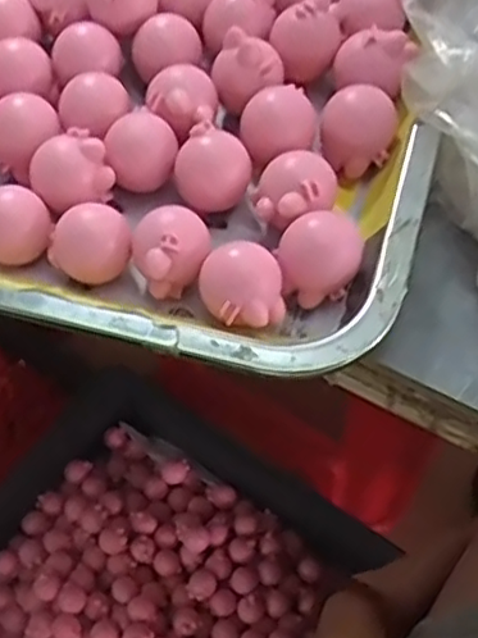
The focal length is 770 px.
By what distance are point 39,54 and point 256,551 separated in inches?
23.77

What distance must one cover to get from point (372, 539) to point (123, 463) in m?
0.297

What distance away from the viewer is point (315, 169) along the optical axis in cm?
30.4

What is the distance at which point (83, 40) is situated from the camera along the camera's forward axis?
335 mm

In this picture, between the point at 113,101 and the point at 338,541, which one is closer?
the point at 113,101

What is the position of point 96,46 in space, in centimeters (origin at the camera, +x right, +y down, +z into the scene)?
(-6.0, -11.0, 33.4)

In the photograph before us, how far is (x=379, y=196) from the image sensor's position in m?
0.312

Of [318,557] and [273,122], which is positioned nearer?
[273,122]

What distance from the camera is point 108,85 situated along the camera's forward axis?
0.325m

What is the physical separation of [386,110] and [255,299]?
9.8 centimetres

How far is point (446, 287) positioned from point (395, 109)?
0.235ft

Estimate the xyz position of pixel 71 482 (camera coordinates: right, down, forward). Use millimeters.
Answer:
(-192, 187, 851)

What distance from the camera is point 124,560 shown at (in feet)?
2.619

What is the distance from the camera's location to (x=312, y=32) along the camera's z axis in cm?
33.4

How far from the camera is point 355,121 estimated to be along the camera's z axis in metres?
0.321

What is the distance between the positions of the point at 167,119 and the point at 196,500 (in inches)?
23.83

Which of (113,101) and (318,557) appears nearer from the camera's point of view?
(113,101)

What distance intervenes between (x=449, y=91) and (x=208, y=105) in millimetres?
92

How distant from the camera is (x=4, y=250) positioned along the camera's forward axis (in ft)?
0.967

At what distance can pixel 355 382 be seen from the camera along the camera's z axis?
30.1cm

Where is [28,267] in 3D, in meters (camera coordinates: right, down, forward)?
(-0.082, -0.019, 0.301)
